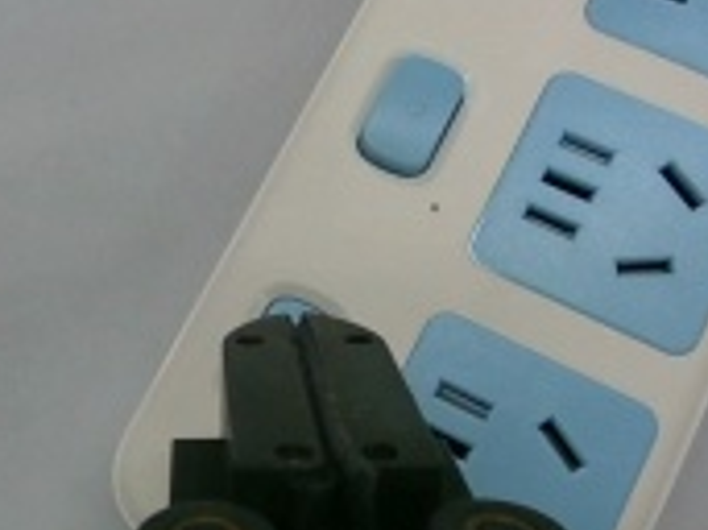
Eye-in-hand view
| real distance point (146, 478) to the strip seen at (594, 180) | 7.8 centimetres. |
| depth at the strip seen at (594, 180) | 13.9 centimetres. |
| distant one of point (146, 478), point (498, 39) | Point (498, 39). |
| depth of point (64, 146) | 17.0 centimetres. |
